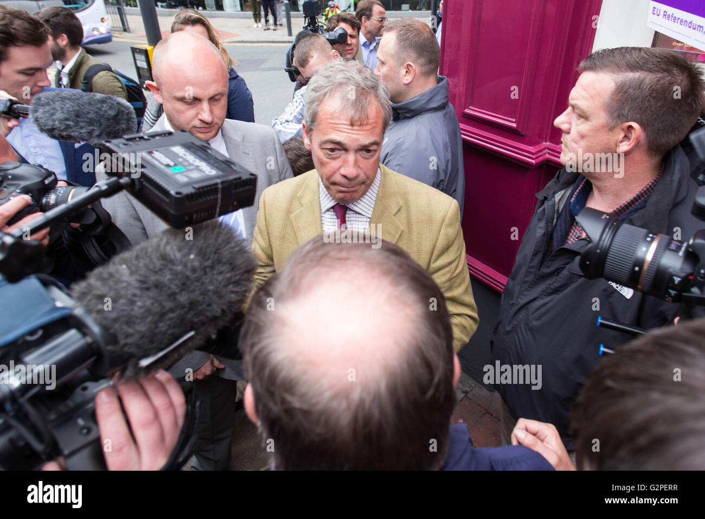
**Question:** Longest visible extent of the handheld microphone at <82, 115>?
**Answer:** about 158 millimetres

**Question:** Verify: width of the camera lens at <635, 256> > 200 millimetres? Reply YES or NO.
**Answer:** NO

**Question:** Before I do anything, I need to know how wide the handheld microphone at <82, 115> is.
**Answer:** about 73 millimetres

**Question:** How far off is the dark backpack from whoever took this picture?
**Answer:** about 1864 millimetres

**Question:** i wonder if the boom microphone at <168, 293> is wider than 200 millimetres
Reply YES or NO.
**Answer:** NO

